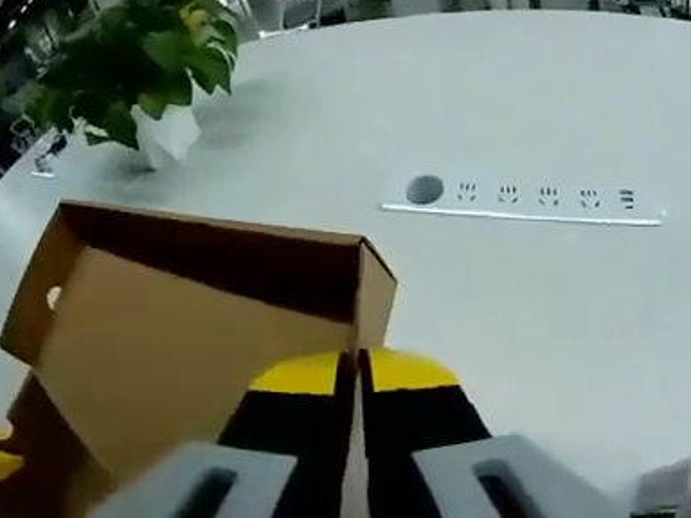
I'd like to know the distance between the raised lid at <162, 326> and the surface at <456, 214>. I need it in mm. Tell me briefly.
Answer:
Going straight from the raised lid at <162, 326> to the surface at <456, 214> covers 269 millimetres.
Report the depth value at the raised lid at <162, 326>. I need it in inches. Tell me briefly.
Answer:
In this image, the depth of the raised lid at <162, 326> is roughly 8.0 inches.
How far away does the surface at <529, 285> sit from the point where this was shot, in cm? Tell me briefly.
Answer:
The distance between the lens and the surface at <529, 285> is 28.0 centimetres.
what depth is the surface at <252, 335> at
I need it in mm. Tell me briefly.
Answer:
The estimated depth of the surface at <252, 335> from the camera is 178 millimetres.
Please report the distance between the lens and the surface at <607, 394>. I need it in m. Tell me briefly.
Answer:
The distance from the camera to the surface at <607, 394> is 0.207 metres.
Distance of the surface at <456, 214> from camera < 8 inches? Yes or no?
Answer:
No
